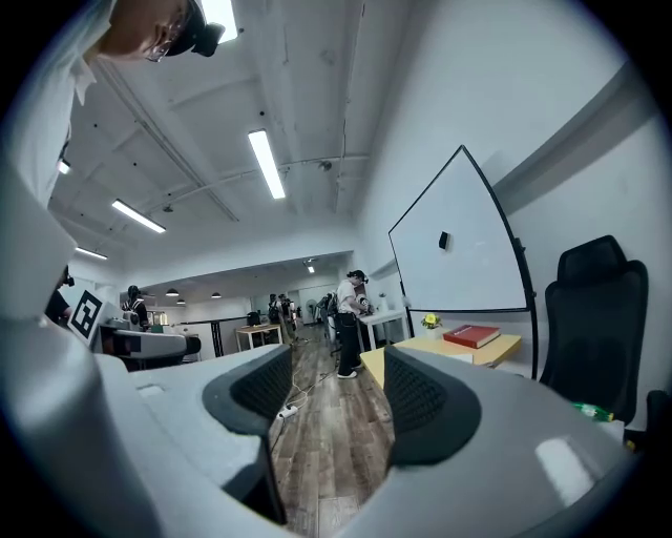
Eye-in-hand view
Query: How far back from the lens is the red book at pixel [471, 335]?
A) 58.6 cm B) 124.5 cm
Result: A)
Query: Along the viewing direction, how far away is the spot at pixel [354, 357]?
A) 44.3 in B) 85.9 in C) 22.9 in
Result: B)
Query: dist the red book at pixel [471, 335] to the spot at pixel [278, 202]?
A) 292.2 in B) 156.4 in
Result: B)
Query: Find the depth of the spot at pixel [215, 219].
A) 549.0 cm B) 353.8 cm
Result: B)
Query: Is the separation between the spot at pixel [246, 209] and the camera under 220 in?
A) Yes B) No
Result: A)
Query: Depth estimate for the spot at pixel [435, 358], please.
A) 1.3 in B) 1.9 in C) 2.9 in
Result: C)
